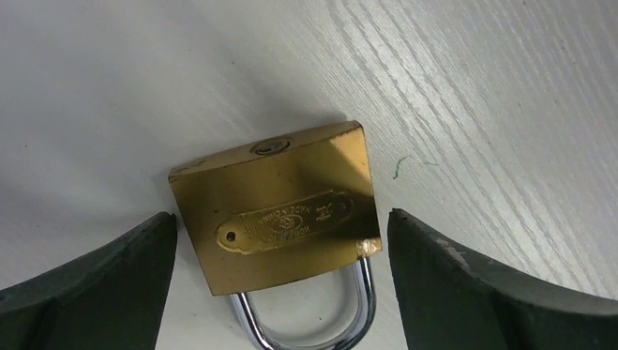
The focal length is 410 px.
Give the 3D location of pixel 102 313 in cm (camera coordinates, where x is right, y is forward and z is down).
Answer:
(-4.6, 8.8, 3.1)

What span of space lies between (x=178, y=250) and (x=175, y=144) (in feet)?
0.139

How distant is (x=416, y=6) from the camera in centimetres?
13.5

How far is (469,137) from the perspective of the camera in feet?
0.514

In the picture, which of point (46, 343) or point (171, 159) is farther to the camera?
point (171, 159)

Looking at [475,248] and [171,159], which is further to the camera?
[475,248]

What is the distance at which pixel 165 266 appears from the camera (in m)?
0.135

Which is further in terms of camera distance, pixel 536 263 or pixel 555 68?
pixel 536 263

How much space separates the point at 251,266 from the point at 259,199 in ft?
0.086

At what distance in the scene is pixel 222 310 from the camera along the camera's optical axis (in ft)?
0.547

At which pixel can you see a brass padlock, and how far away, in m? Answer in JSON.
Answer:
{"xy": [280, 208], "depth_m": 0.137}

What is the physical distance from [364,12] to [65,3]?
93mm

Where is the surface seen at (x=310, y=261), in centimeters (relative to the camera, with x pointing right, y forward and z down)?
(0.0, 14.7, 3.1)

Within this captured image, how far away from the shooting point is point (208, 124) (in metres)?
0.137

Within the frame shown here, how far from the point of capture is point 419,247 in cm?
11.5

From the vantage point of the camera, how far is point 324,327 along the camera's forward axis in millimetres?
179

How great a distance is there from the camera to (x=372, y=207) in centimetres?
14.3

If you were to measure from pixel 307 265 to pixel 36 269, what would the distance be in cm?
10.1
